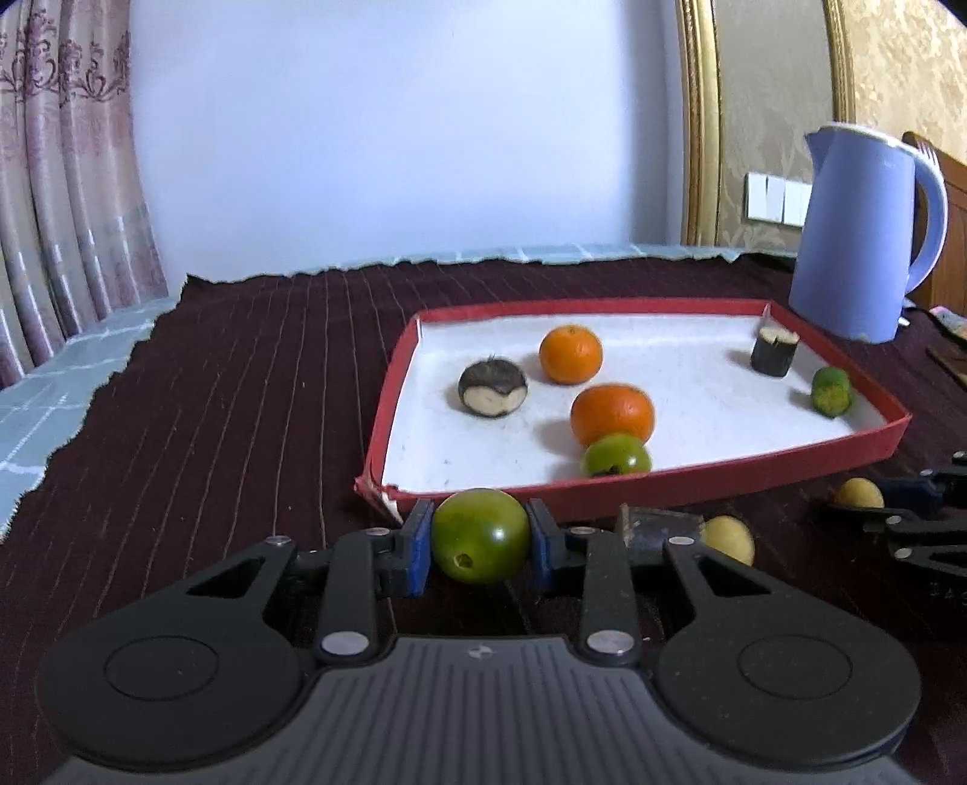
Prompt: For the round green fruit seen at (481, 535), the stationary target, which direction must the red tray seen at (665, 490) be moved horizontally in the image?
Response: Left

Prompt: Depth from the camera, the red tray seen at (665, 490) as reference: is the round green fruit seen at (481, 535) farther or closer?
Response: Closer

Prompt: What horizontal direction, left or right, takes the cut green fruit seen at (831, 391) to the round green fruit seen at (481, 535) in this picture?
Response: Left

Prompt: Find the dark peeled fruit seen at (491, 388) in the image. Is the cut green fruit seen at (831, 391) to the right or left of it?
Response: Right

Prompt: If we moved the dark striped cloth seen at (242, 375) instead of the camera, which way sideways would it need to go to be horizontally centred in the photo?
Response: Right

Prompt: Is the dark peeled fruit seen at (491, 388) slimmer than 1.2 inches? (yes/no)
Response: No

Prompt: To reach the dark striped cloth seen at (242, 375), which is stationary, would the round green fruit seen at (481, 535) move closer to the camera or farther from the camera?
Response: Farther

Prompt: In screen terms, is the dark striped cloth seen at (242, 375) up or down from the round green fruit seen at (481, 535)?
Response: Up

